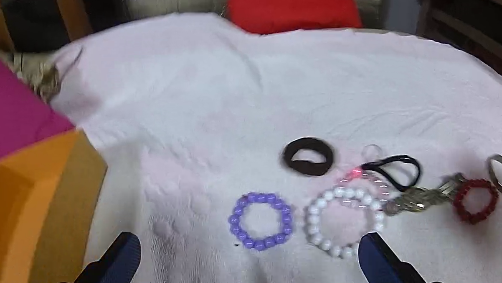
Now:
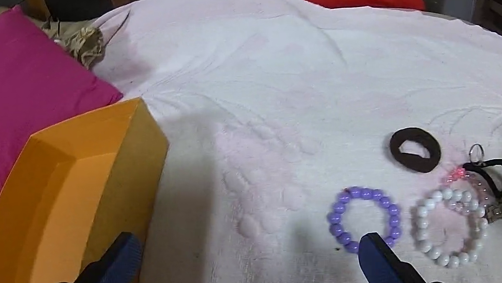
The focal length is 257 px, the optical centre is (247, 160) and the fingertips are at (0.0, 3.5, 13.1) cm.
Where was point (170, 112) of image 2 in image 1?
[109, 140]
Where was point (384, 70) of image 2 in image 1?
[297, 89]
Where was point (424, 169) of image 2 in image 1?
[317, 172]
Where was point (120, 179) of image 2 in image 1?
[65, 199]
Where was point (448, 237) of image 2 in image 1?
[342, 230]
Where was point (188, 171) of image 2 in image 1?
[120, 188]
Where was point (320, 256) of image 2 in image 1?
[221, 251]
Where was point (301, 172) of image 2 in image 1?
[208, 183]
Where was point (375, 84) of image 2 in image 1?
[284, 103]
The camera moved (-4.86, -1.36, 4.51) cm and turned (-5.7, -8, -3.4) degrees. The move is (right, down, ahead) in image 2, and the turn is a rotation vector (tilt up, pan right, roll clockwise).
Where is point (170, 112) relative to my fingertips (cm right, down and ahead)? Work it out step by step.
In image 1: (109, 140)
Lens distortion: too large to triangulate
Depth by eye: about 28.4 cm
Right of the camera: about -8.9 cm
Down from the camera: about -5.6 cm
Offset = (right, down, depth) - fingertips = (-8.9, -5.6, 28.4) - (0.0, 3.5, 13.1) = (-8.9, -9.1, 15.3) cm
Between the fingers? no
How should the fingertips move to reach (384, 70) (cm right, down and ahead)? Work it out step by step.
In image 1: (297, 89)
Lens distortion: too large to triangulate
Depth by eye: about 27.4 cm
Right of the camera: about 17.2 cm
Down from the camera: about -11.3 cm
Offset = (right, down, depth) - fingertips = (17.2, -11.3, 27.4) - (0.0, 3.5, 13.1) = (17.2, -14.8, 14.3) cm
Between the fingers? no
